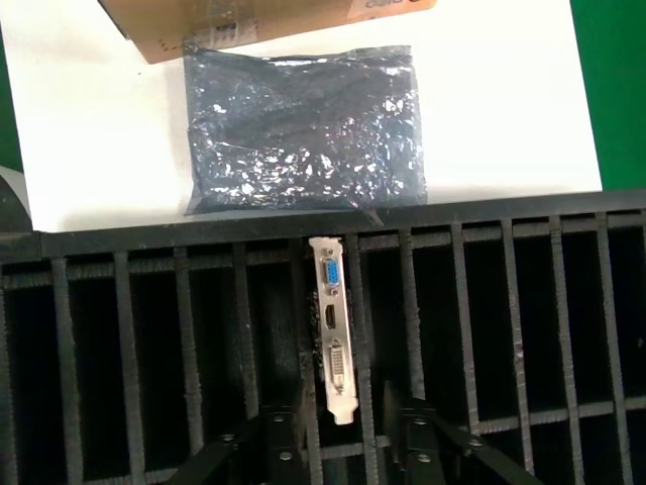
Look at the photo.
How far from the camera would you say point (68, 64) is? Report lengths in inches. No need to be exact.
Relative to the camera, point (68, 64) sits at a depth of 15 inches.
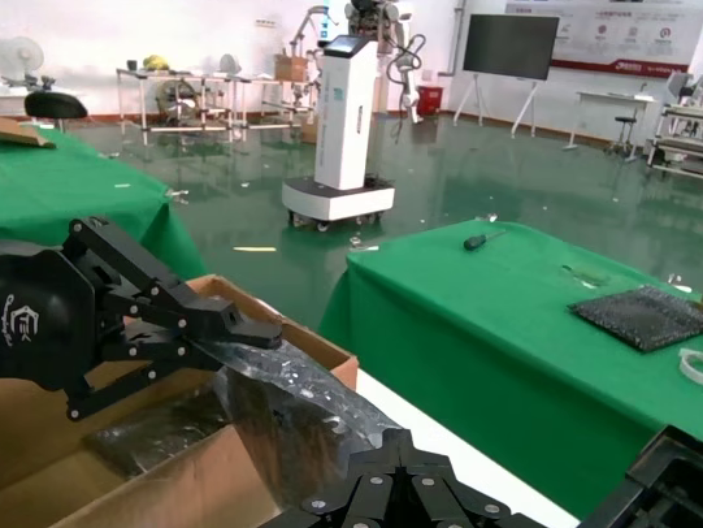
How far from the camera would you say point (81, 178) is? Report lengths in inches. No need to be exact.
Relative to the camera, point (81, 178) sits at a depth of 59 inches.
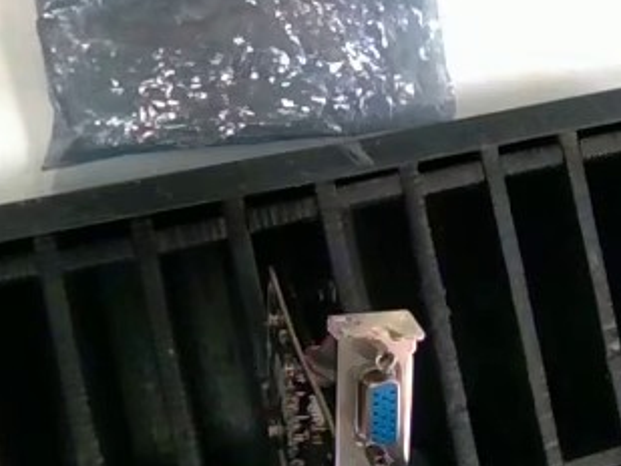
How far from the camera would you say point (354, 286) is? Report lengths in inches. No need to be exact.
Relative to the camera, point (354, 286) sits at a depth of 13 inches.
